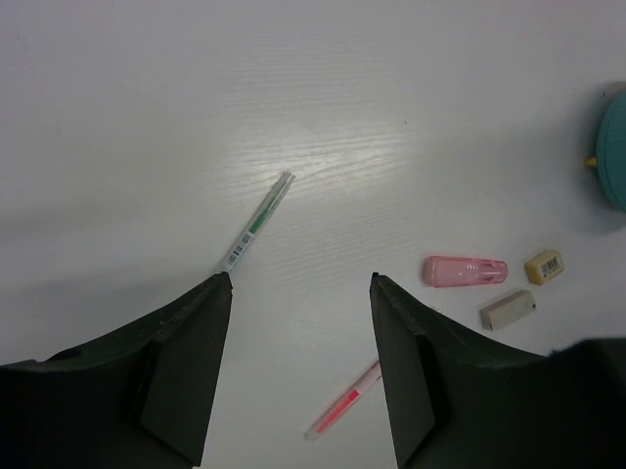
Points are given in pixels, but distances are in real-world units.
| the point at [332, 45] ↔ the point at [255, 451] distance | 316 millimeters |
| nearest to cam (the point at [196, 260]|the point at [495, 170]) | the point at [196, 260] |
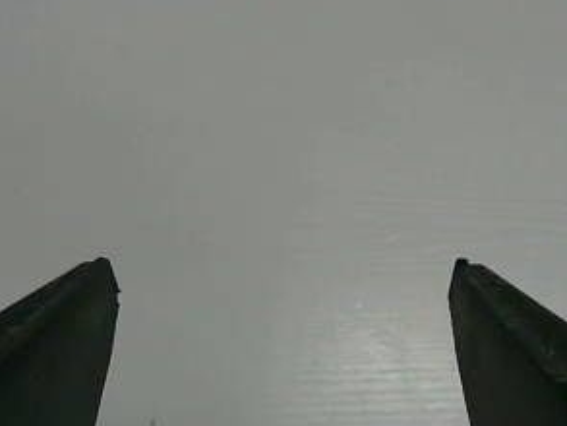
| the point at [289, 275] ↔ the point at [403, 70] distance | 133 millimeters |
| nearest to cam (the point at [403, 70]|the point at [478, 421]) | the point at [478, 421] |
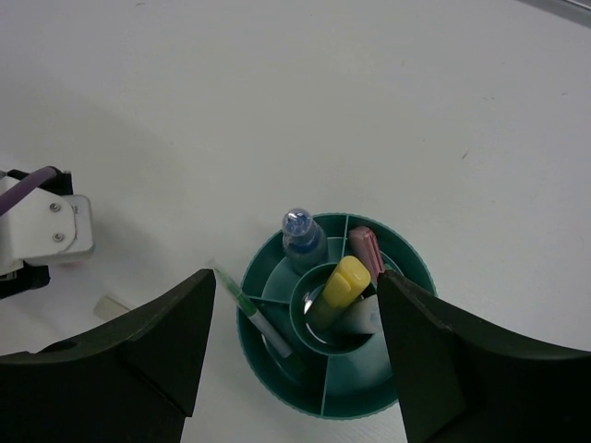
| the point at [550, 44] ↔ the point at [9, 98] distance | 667 millimeters |
